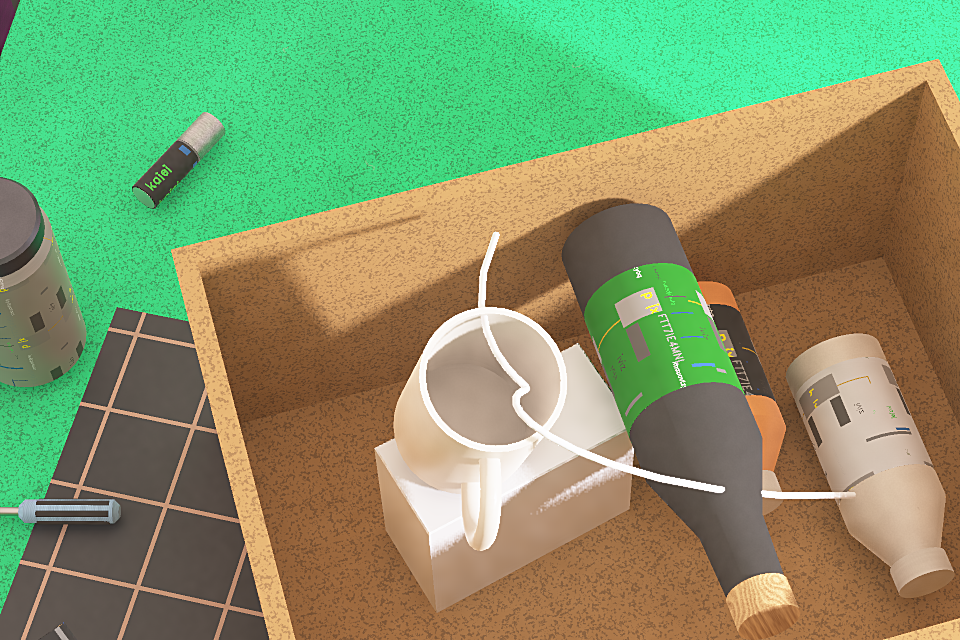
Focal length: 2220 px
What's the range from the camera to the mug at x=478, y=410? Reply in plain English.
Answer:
The mug at x=478, y=410 has a depth from the camera of 109.9 cm.
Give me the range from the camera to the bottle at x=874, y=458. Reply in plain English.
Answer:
From the lens, the bottle at x=874, y=458 is about 114.6 cm away.
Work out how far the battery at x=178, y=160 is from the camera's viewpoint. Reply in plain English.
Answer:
In camera coordinates, the battery at x=178, y=160 has a depth of 130.0 cm.
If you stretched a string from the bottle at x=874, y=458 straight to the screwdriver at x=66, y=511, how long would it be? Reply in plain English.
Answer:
In the real scene, the bottle at x=874, y=458 and the screwdriver at x=66, y=511 are separated by 42.8 cm, point to point.
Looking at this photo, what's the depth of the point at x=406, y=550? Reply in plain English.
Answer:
The distance from the camera to the point at x=406, y=550 is 115.9 cm.
